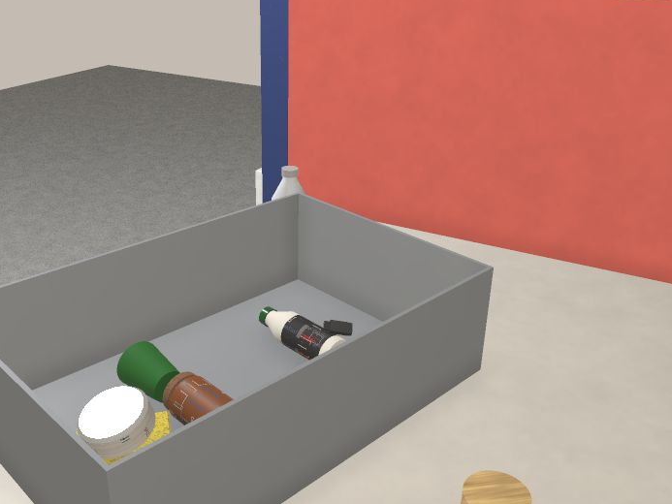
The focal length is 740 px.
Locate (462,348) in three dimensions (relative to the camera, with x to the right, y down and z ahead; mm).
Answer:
(177, 136, 1045)

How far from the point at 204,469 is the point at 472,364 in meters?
0.484

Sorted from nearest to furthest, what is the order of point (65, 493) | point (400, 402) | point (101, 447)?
point (65, 493), point (101, 447), point (400, 402)

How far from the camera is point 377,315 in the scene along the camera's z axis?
4.020 ft

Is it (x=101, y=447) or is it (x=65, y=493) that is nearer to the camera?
(x=65, y=493)

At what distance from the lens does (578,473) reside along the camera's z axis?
91.0cm

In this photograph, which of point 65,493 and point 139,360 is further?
point 139,360

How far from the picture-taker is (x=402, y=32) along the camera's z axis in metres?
1.458

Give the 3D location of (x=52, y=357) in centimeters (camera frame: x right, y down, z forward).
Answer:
(-39.5, 14.7, 102.8)

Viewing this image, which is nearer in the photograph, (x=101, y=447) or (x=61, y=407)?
(x=101, y=447)

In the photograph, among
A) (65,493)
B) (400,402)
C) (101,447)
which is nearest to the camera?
(65,493)

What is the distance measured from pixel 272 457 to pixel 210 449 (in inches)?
3.85

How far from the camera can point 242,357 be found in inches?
43.79

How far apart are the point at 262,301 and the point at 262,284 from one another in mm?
34

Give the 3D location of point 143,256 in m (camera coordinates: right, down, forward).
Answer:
(-0.284, 0.006, 1.083)

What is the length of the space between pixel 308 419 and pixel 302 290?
493 millimetres

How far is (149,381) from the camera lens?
38.24 inches

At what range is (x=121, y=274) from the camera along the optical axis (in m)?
1.067

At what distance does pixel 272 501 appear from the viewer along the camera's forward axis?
2.735 ft

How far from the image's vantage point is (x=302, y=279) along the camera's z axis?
4.400 feet

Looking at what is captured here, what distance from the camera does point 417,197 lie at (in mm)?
1579

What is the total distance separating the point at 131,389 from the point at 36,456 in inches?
5.26

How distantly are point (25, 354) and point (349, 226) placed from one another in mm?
524
